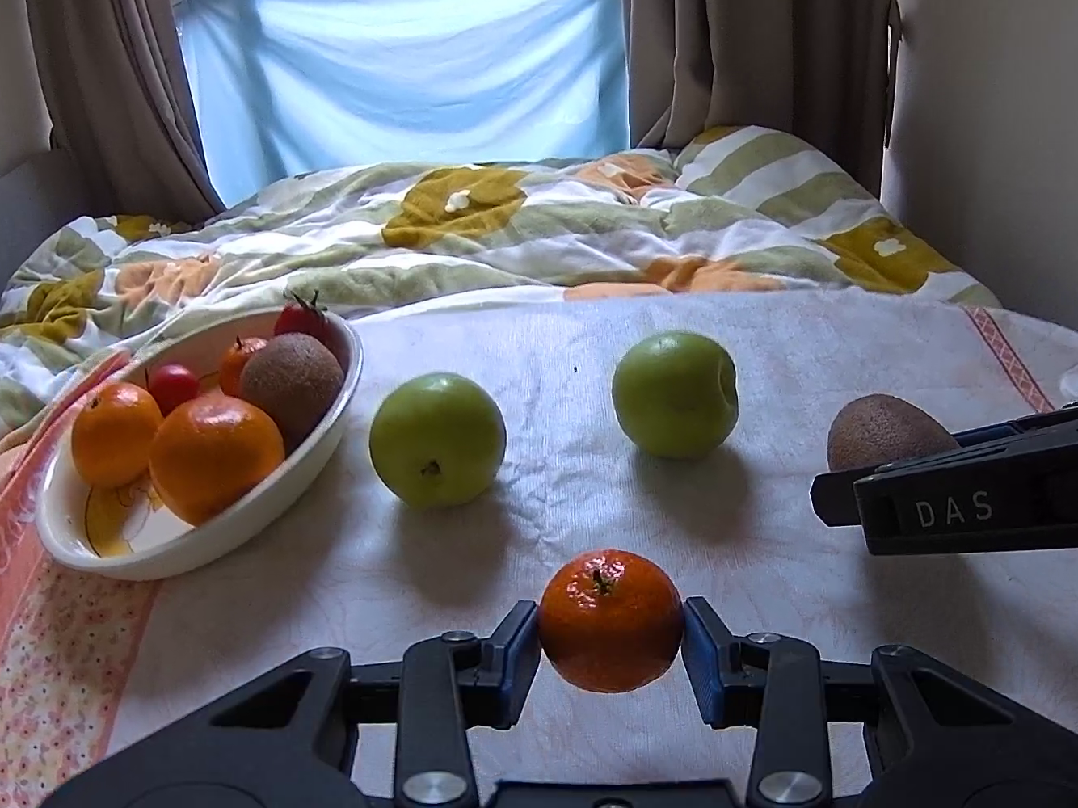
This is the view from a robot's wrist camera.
- breadth of the small mandarin located at (610, 621) (cm): 3
- farther from camera (the small mandarin located at (610, 621) vs the white bowl located at (136, 565)): white bowl
- distance from camera to the kiwi located at (881, 435) (cm): 20
- the white bowl located at (136, 565)–the kiwi located at (881, 435) distance (cm): 29
